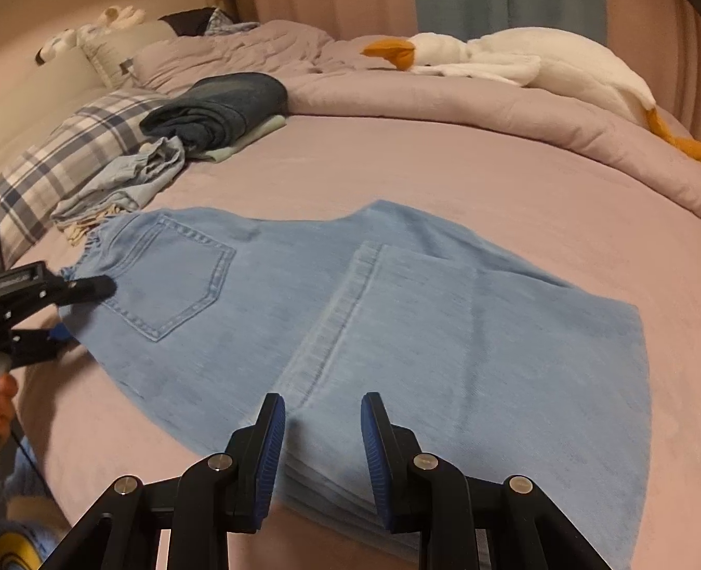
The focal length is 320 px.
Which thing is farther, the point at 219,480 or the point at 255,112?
the point at 255,112

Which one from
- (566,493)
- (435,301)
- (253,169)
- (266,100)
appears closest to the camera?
(566,493)

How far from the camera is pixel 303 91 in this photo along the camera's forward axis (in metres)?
0.53

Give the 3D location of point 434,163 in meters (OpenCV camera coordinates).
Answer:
(0.102, -0.148, 0.361)

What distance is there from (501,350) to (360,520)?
0.11 metres

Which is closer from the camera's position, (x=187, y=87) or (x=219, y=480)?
(x=219, y=480)

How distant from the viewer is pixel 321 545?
11.1 cm

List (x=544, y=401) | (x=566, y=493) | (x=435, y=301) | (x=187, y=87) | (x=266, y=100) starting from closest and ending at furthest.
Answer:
(x=566, y=493) < (x=544, y=401) < (x=435, y=301) < (x=266, y=100) < (x=187, y=87)

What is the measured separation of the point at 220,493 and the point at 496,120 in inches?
21.98

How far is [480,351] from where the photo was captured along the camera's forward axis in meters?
0.16

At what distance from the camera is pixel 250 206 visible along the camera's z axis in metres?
0.33

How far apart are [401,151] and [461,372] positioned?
0.33 metres

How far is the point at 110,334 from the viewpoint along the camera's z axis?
0.17m

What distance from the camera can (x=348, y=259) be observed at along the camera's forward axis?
207 millimetres

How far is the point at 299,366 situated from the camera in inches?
6.25

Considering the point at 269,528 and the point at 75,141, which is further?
the point at 75,141

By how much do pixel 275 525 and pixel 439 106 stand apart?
56.6 cm

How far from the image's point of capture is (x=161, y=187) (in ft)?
1.26

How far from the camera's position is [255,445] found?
0.07m

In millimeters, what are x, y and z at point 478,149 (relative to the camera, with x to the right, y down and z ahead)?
(176, -187, 389)

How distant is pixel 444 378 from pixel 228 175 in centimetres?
38.1

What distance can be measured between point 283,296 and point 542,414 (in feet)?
0.53

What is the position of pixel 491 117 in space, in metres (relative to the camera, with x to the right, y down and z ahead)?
(0.231, -0.273, 0.434)
